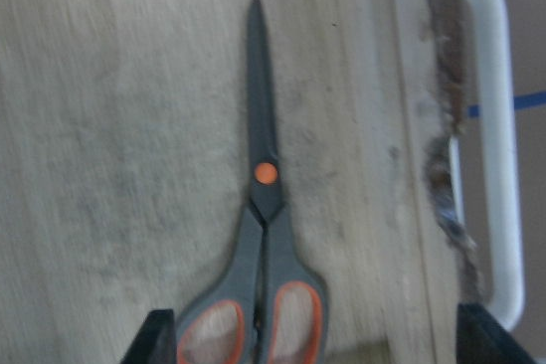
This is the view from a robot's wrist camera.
> Please estimate how far the scissors lies ahead of the gripper tips along its pointing axis. Reply in plain English.
2.5 in more.
> How far to the left or right of where the gripper is pointing is the scissors? Reply in plain English.
1.7 in to the left.
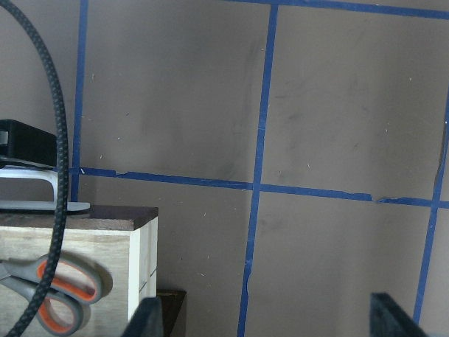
> Please estimate how far the scissors lies ahead of the gripper tips along its pointing axis. Reply in plain English.
5.9 in more.
> How far to the left or right of where the gripper is pointing is the scissors? Reply in plain English.
6.3 in to the left.
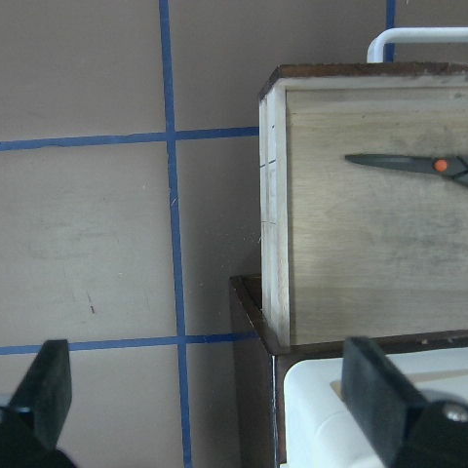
> Please estimate how far the handle lies ahead of the gripper tips along its pointing axis. Reply in plain English.
9.0 in more.
> How far to the left or right of where the gripper is pointing is the handle? Reply in plain English.
6.1 in to the right.
